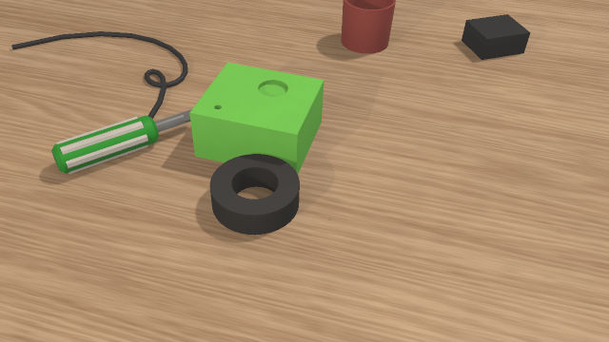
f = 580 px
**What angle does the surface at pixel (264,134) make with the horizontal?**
90 deg.

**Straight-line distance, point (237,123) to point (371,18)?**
20.1 centimeters.

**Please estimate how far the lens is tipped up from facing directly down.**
48 deg.

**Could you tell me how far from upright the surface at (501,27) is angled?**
90 deg.

